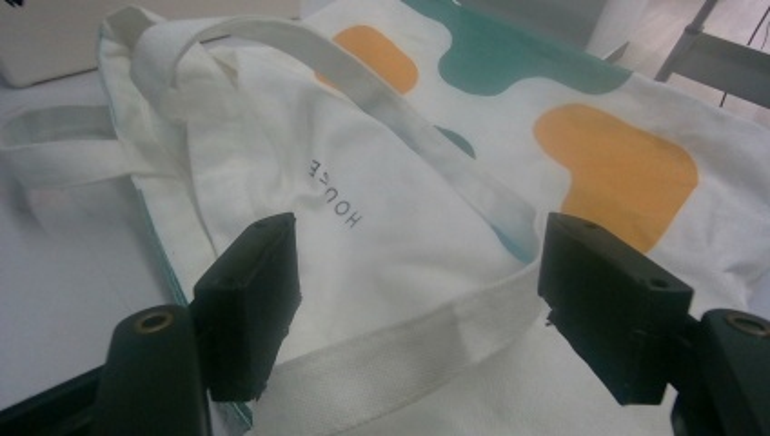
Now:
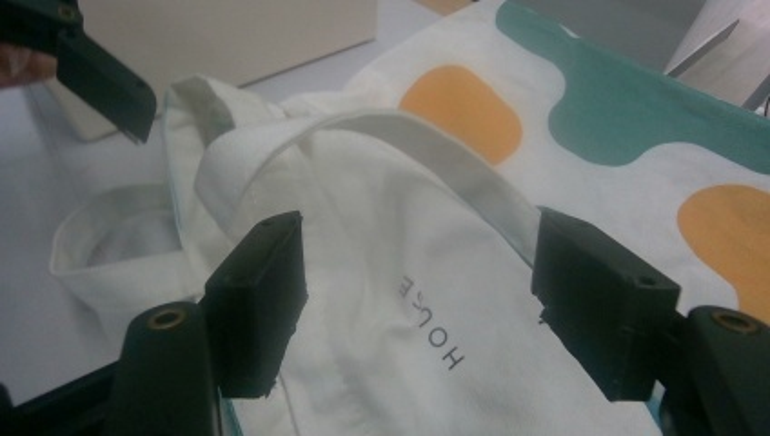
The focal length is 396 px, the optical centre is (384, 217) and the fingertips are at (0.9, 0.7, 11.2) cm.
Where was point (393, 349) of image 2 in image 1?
[304, 213]
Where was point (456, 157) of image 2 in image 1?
[354, 71]
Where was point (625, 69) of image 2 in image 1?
[496, 27]
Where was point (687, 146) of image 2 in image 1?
[540, 79]
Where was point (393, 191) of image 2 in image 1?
[304, 102]
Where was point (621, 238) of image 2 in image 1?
[493, 144]
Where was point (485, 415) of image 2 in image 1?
[378, 258]
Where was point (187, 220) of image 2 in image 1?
[125, 122]
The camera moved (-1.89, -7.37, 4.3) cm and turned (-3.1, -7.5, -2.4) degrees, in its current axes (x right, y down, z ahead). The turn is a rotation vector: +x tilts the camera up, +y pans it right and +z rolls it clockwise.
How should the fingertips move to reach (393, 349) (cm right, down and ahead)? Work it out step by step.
Same point in image 1: (304, 213)
Lens distortion: small
With the camera's turn undone = (304, 213) rotated by (3.1, 7.5, 2.4) degrees = (357, 190)
Disparity in y = 190 - 349 = -159 px
Pixels from centre = 190 - 217 = -27 px
Depth = (focal length * move down - pixels from centre * move ahead) / disparity = (396 * (-7.37) - (-27) * 4.3) / (-159) = (-2918.52 - (-116.1)) / (-159) = -2802.42 / (-159) = 17.6 cm
Right of the camera = (x - centre x) * depth / focal length = (393 - 384) * 17.6 / 396 = 0.4 cm
Down from the camera = (y - centre y) * depth / focal length = (349 - 217) * 17.6 / 396 = 5.9 cm
Offset = (right, down, depth) - fingertips = (0.4, 5.9, 17.6) - (0.9, 0.7, 11.2) = (-0.5, 5.2, 6.4) cm
Between the fingers? no
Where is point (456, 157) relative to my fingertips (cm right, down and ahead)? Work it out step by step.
Same point in image 1: (354, 71)
Lens distortion: small
With the camera's turn undone = (354, 71) rotated by (3.1, 7.5, 2.4) degrees = (413, 46)
Disparity in y = 46 - 157 = -111 px
Pixels from centre = 46 - 217 = -171 px
Depth = (focal length * move down - pixels from centre * move ahead) / disparity = (396 * (-7.37) - (-171) * 4.3) / (-111) = (-2918.52 - (-735.3)) / (-111) = -2183.22 / (-111) = 19.7 cm
Right of the camera = (x - centre x) * depth / focal length = (456 - 384) * 19.7 / 396 = 3.6 cm
Down from the camera = (y - centre y) * depth / focal length = (157 - 217) * 19.7 / 396 = -3.0 cm
Offset = (right, down, depth) - fingertips = (3.6, -3.0, 19.7) - (0.9, 0.7, 11.2) = (2.7, -3.7, 8.5) cm
Between the fingers? no
